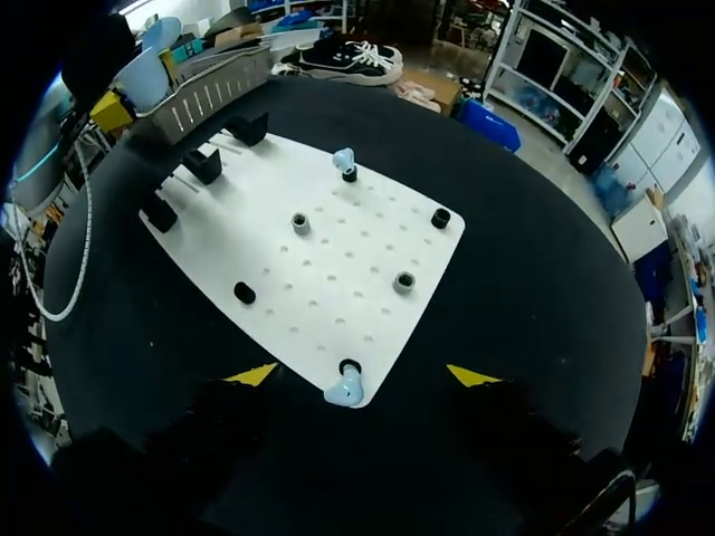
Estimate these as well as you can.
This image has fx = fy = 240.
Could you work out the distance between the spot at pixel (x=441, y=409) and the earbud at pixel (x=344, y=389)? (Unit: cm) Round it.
8 cm.

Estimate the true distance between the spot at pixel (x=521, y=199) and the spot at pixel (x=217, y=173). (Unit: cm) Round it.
31 cm.

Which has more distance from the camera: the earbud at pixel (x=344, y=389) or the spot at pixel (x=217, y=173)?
The spot at pixel (x=217, y=173).

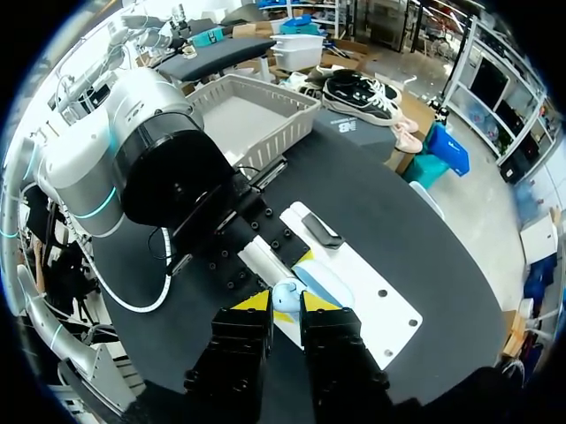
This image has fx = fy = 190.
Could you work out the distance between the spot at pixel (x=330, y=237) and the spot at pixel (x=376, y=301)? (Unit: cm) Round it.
12 cm.

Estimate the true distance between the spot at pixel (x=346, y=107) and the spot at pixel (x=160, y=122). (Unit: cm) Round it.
63 cm.

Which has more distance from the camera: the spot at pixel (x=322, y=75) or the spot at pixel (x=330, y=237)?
The spot at pixel (x=322, y=75).

